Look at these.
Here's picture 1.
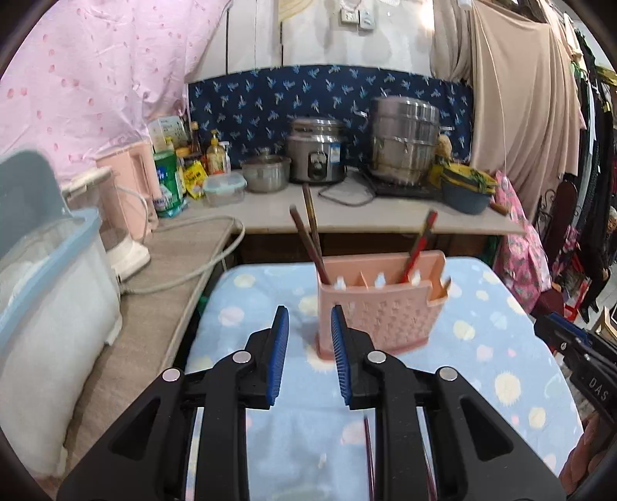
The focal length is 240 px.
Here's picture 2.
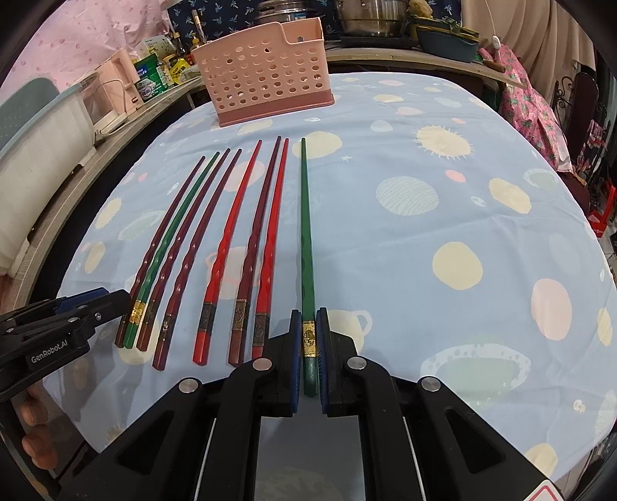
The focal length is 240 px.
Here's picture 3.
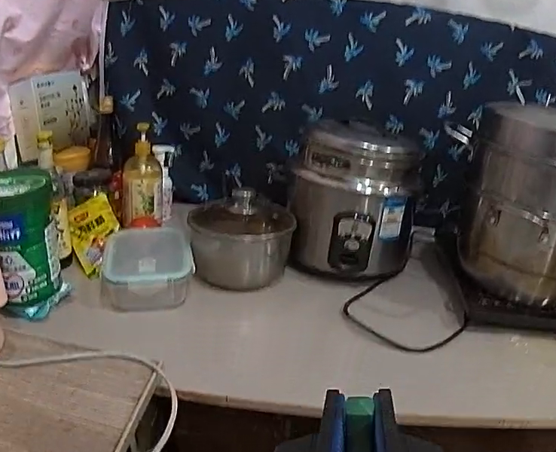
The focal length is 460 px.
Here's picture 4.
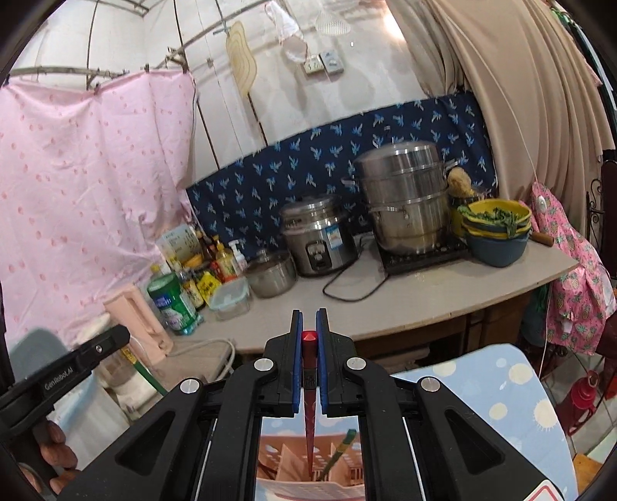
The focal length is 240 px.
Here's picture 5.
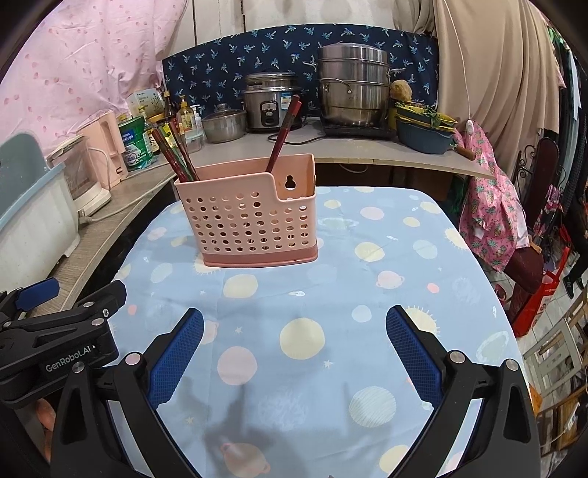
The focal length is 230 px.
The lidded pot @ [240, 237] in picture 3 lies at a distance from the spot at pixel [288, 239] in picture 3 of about 10 centimeters.
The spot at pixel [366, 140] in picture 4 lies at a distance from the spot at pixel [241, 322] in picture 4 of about 83 centimeters.
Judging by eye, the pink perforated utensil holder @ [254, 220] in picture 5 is 29 centimeters from the camera.
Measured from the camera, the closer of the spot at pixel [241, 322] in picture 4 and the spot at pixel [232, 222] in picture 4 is the spot at pixel [241, 322] in picture 4.
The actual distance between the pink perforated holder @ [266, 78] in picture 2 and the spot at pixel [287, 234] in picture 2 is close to 26 centimeters.
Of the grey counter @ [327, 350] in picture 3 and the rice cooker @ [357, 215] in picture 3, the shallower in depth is the grey counter.
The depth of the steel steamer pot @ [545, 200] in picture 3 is 63 centimeters.
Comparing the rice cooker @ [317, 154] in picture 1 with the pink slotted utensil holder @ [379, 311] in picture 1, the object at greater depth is the rice cooker.
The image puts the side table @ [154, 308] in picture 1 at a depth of 33 centimeters.
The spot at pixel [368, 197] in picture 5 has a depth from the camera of 48 centimeters.
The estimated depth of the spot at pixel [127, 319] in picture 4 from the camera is 51 centimeters.
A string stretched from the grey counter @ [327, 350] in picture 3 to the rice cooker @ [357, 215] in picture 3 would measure 24 centimeters.
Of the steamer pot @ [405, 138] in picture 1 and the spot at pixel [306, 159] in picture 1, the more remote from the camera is the spot at pixel [306, 159] in picture 1.
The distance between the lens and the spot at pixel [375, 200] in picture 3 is 76 centimeters.
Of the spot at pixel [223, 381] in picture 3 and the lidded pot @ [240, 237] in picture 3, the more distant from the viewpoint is the lidded pot @ [240, 237] in picture 3.
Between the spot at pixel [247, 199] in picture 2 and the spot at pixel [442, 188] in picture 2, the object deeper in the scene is the spot at pixel [247, 199] in picture 2.
